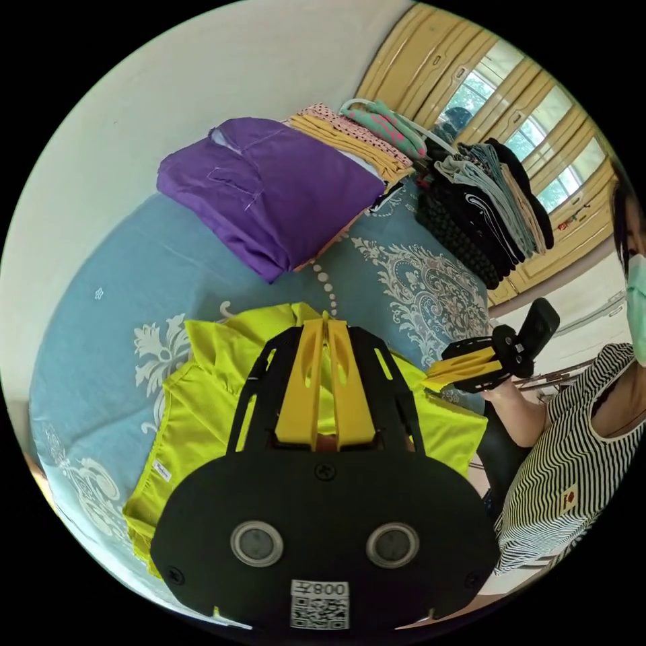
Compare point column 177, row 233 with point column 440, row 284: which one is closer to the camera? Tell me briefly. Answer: That would be point column 177, row 233.
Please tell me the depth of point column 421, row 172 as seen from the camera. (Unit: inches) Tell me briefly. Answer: About 29 inches.
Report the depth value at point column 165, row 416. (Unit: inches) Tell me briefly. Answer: About 8 inches from the camera.
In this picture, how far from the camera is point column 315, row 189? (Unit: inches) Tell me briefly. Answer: Looks like 12 inches.
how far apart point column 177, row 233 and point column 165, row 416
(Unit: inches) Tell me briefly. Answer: The distance is about 14 inches.
